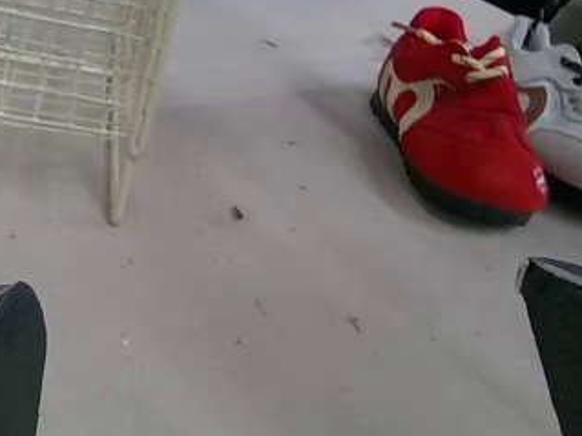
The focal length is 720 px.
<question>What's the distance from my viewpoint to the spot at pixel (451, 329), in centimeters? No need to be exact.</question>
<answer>29 cm</answer>
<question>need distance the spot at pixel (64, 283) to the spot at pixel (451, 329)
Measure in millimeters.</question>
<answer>149 mm</answer>
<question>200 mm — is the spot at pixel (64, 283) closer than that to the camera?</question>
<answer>No</answer>
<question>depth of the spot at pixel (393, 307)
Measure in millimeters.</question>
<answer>291 mm</answer>
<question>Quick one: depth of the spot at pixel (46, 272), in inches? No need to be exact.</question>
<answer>10 in</answer>
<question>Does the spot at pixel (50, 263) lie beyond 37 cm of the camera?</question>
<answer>No</answer>
